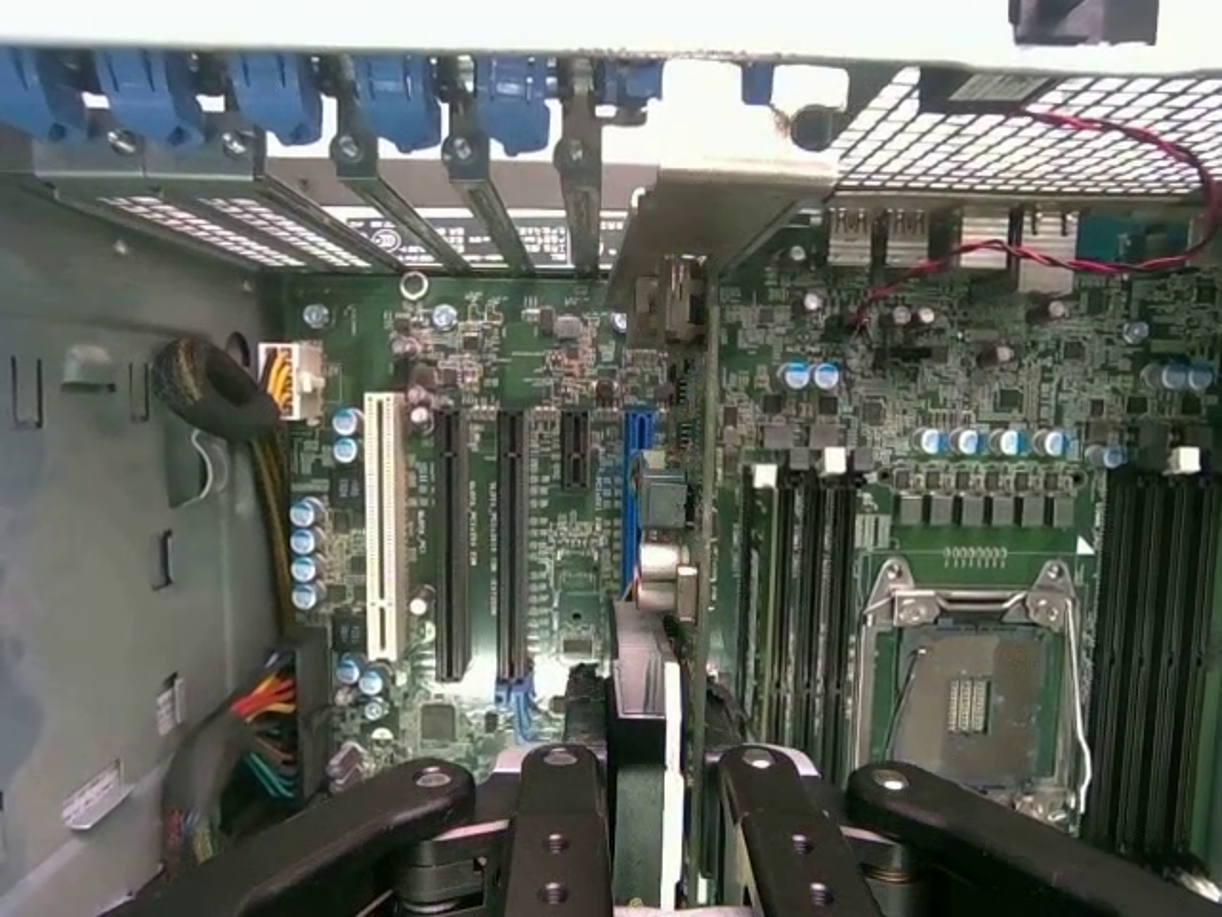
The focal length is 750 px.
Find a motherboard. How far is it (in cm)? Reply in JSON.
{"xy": [919, 447], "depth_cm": 24.7}
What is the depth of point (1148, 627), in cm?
25.7
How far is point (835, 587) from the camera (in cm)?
25.1
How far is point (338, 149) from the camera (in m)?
0.135
